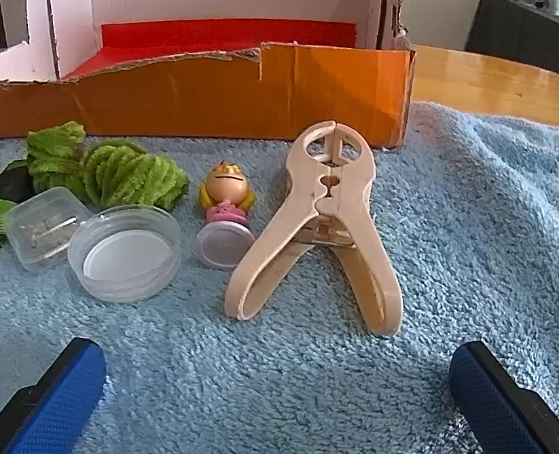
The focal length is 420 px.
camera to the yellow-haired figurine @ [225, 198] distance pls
~0.155 m
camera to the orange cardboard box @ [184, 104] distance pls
~0.195 m
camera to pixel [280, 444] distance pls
~0.094 m
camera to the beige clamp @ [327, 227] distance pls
~0.149 m
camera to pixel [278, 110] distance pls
~0.199 m
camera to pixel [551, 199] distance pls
~0.192 m
